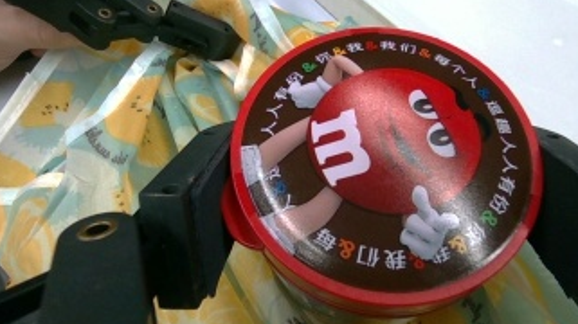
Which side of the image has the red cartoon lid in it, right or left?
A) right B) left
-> A
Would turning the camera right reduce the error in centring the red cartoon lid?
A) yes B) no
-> A
